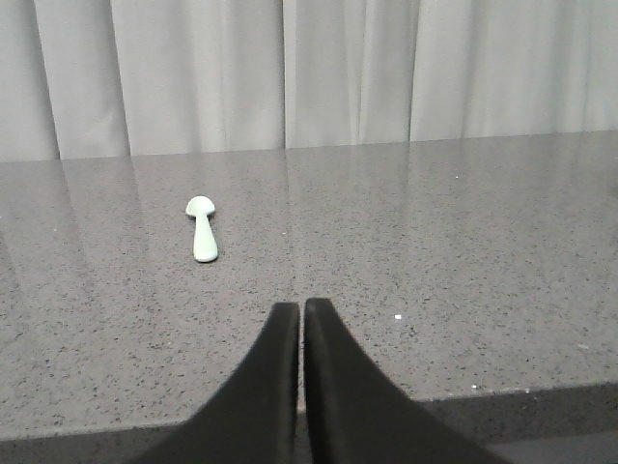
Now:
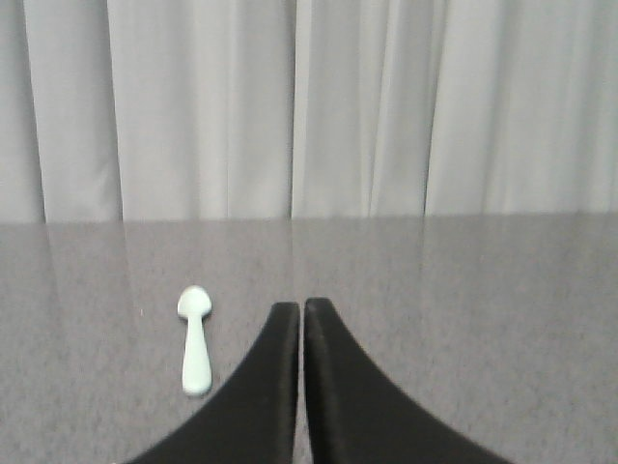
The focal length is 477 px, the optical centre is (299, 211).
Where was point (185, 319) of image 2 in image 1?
[194, 217]
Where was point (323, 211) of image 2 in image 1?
[315, 141]
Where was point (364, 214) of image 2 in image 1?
[352, 142]
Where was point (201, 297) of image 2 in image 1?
[206, 203]
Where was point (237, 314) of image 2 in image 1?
[238, 214]
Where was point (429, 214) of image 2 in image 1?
[412, 139]
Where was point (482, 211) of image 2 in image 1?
[462, 135]
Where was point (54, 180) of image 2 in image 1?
[65, 119]
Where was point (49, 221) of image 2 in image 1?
[63, 158]
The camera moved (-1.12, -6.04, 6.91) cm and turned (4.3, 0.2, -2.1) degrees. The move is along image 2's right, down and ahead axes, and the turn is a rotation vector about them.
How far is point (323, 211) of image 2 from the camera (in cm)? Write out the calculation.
Match in image 1: (315, 141)
Lens distortion: small
Corrected for the turn = (315, 141) rotated by (-4.3, -0.2, 2.1) degrees = (315, 178)
Disparity in y = 178 - 211 = -33 px
Pixels from centre = 178 - 211 = -33 px
Depth = (focal length * move down - pixels from centre * move ahead) / disparity = (477 * (-6.04) - (-33) * 6.91) / (-33) = (-2881.08 - (-228.03)) / (-33) = -2653.05 / (-33) = 80.4 cm
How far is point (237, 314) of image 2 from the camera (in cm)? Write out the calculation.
Match in image 1: (238, 214)
Lens distortion: small
Corrected for the turn = (238, 214) rotated by (-4.3, -0.2, 2.1) degrees = (235, 248)
Disparity in y = 248 - 314 = -66 px
Pixels from centre = 248 - 211 = 37 px
Depth = (focal length * move down - pixels from centre * move ahead) / disparity = (477 * (-6.04) - 37 * 6.91) / (-66) = (-2881.08 - 255.67) / (-66) = -3136.75 / (-66) = 47.5 cm
